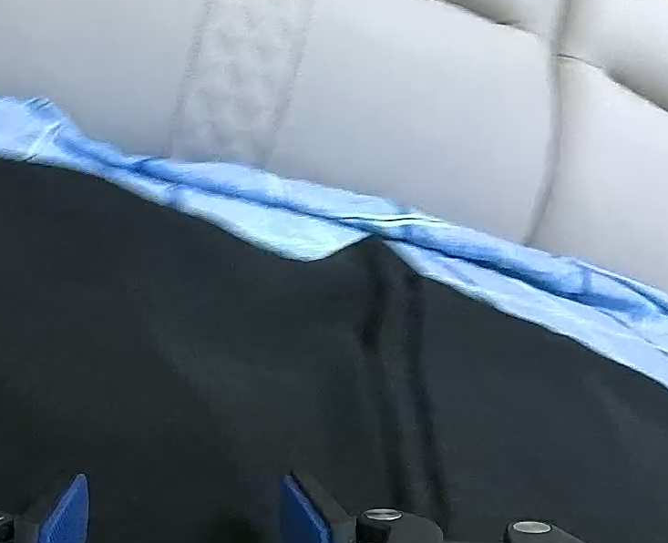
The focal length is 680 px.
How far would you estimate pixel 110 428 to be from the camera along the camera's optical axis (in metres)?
0.180

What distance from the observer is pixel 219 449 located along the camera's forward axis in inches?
7.55

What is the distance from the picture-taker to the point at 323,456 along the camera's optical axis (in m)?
0.211

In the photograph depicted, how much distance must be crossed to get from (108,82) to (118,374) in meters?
0.364

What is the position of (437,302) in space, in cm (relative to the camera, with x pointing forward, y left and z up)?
(33.2, -5.1, -1.5)

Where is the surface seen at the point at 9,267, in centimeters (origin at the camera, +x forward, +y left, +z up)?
(22.4, 11.6, 0.3)

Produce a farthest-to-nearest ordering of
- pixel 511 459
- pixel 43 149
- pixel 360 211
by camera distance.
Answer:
pixel 360 211
pixel 43 149
pixel 511 459

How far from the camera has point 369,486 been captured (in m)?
0.209

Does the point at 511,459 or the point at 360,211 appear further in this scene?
the point at 360,211

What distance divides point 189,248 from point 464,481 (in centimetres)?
14.3

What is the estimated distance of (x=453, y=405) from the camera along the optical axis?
26.4cm

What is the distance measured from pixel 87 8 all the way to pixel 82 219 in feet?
1.026

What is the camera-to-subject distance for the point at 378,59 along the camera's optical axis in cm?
56.8

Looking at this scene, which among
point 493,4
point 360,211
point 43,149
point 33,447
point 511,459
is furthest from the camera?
point 493,4

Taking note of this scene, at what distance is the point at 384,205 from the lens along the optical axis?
556 mm

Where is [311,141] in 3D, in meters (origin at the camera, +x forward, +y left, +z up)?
(0.552, 0.017, 0.107)

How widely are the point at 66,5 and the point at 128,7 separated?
0.162 ft

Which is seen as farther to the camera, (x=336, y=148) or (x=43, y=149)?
(x=336, y=148)

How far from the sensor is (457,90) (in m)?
0.603

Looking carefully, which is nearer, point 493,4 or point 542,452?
point 542,452

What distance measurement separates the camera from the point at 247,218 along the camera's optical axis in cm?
44.6

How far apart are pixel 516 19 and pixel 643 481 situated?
513mm

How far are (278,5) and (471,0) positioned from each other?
0.701 ft
